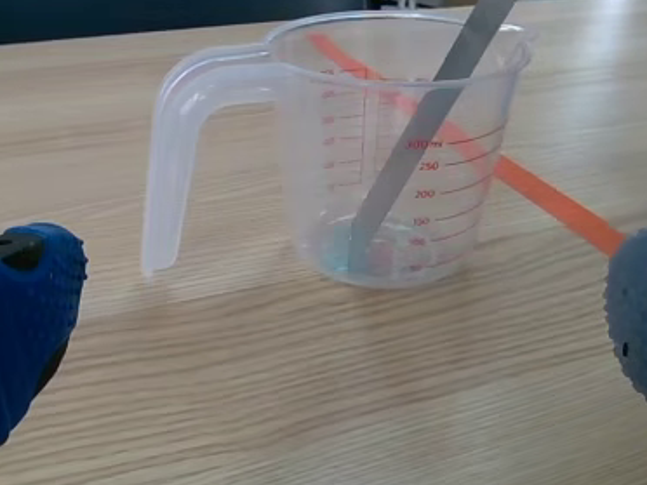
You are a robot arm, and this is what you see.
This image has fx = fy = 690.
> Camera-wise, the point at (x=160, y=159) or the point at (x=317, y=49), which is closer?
the point at (x=160, y=159)
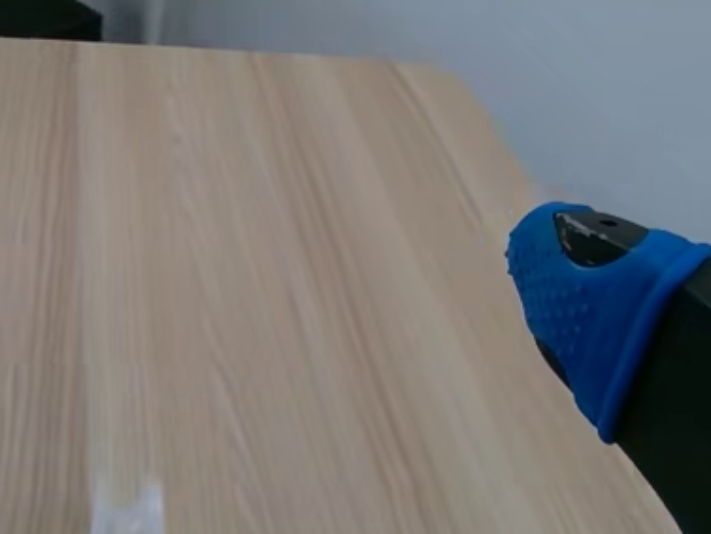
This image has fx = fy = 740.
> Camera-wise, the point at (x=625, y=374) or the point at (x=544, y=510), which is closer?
the point at (x=625, y=374)
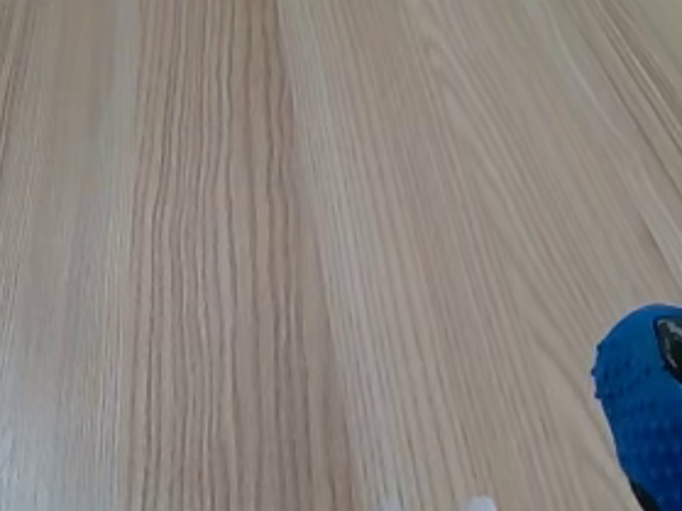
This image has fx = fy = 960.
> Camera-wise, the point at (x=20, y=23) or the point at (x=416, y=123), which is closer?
the point at (x=416, y=123)
